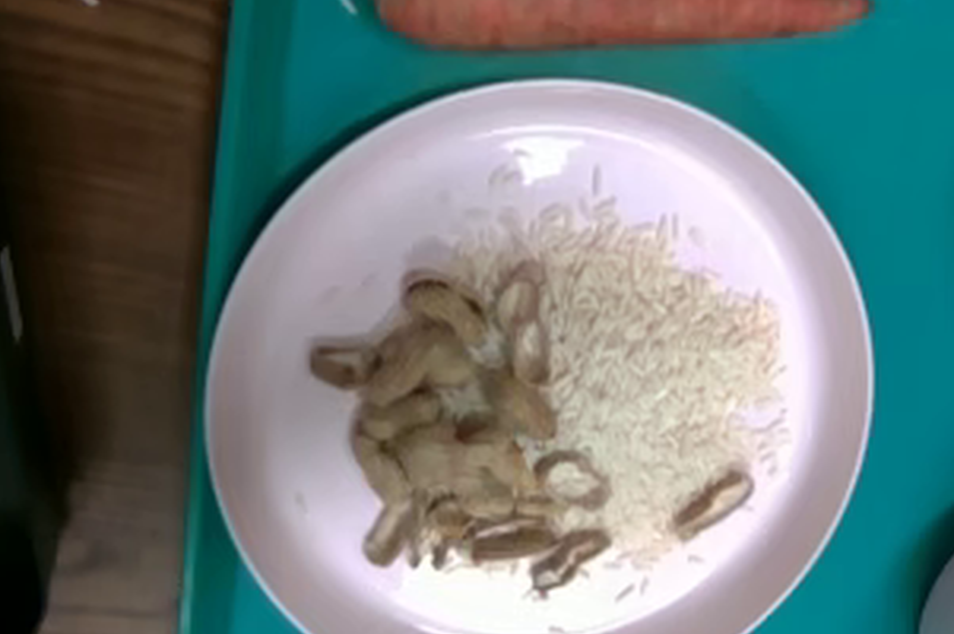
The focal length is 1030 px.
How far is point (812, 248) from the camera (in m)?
0.285
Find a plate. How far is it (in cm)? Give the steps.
Pixel: (537, 210)
Endpoints: (207, 396), (870, 396)
Apparent span = 870 - 207 = 663 px
True span ≈ 18.6 cm
Distance from the camera = focal length × true span / apparent span = 1030 × 18.6 / 663 = 28.9 cm
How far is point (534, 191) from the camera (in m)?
0.278
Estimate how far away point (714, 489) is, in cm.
31.4
